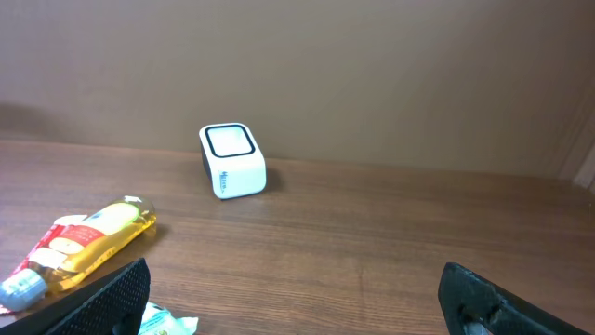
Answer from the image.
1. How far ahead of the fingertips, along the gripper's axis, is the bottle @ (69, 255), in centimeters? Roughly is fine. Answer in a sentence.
In the gripper's forward direction, the gap from the tips to the bottle @ (69, 255) measures 16 centimeters.
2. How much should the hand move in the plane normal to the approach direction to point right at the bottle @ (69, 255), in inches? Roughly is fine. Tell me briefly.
The gripper should go 9 inches left and 5 inches down.
